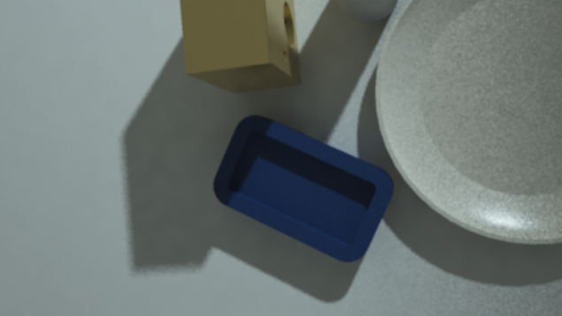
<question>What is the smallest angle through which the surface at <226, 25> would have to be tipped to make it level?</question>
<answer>around 0°</answer>
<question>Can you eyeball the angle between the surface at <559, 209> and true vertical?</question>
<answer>around 64°</answer>
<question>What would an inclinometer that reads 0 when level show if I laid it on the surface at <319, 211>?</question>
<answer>around 0°</answer>
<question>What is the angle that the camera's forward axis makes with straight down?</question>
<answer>around 14°</answer>
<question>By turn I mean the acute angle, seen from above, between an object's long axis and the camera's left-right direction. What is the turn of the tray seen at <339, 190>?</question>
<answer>around 24°</answer>
